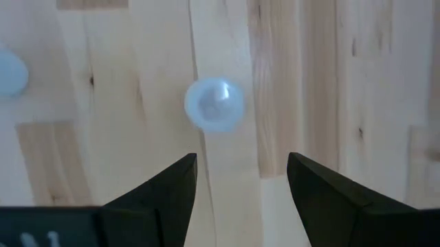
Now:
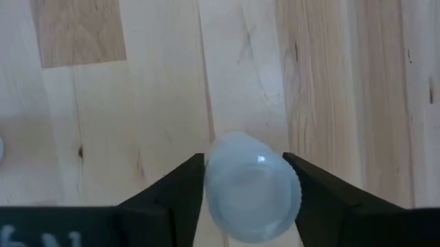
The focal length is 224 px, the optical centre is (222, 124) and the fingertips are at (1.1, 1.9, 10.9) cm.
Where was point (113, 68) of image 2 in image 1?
[118, 14]
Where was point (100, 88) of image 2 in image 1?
[107, 30]
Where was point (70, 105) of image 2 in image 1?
[82, 42]
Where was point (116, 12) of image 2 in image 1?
out of view
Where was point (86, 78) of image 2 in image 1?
[96, 21]
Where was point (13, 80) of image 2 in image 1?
[32, 17]
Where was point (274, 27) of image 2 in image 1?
out of view
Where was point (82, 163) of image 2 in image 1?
[93, 90]
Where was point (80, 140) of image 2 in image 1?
[91, 72]
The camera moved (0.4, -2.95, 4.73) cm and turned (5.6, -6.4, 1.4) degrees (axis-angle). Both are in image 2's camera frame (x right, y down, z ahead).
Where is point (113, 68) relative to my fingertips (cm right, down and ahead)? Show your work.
Match in image 1: (118, 14)
Lens distortion: small
With the camera's turn undone = (118, 14) rotated by (-5.6, 6.4, -1.4) degrees = (148, 46)
Parallax in x = 148 − 113 = 35 px
Pixels from centre = 148 − 222 = -74 px
Depth = (focal length × move right − pixels from centre × move ahead) / parallax = (224 × 0.4 − (-74) × 4.73) / 35 = (89.6 − (-350.02)) / 35 = 439.62 / 35 = 12.6 cm
Right of the camera = (x − centre x) × depth / focal length = (113 − 222) × 12.6 / 224 = -6.1 cm
Down from the camera = (y − centre y) × depth / focal length = (68 − 124) × 12.6 / 224 = -3.1 cm
Offset = (right, down, depth) − fingertips = (-6.1, -3.1, 12.6) − (1.1, 1.9, 10.9) = (-7.2, -5.0, 1.7) cm
If I closed now, would that point be between the fingertips? no
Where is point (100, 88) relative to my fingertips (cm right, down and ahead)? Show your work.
Match in image 1: (107, 30)
Lens distortion: small
With the camera's turn undone = (107, 30) rotated by (-5.6, 6.4, -1.4) degrees = (138, 61)
Parallax in x = 138 − 100 = 38 px
Pixels from centre = 138 − 222 = -84 px
Depth = (focal length × move right − pixels from centre × move ahead) / parallax = (224 × 0.4 − (-84) × 4.73) / 38 = (89.6 − (-397.32)) / 38 = 486.92 / 38 = 12.8 cm
Right of the camera = (x − centre x) × depth / focal length = (100 − 222) × 12.8 / 224 = -7.0 cm
Down from the camera = (y − centre y) × depth / focal length = (88 − 124) × 12.8 / 224 = -2.1 cm
Offset = (right, down, depth) − fingertips = (-7.0, -2.1, 12.8) − (1.1, 1.9, 10.9) = (-8.1, -4.0, 1.9) cm
If I closed now, would that point be between the fingertips? no
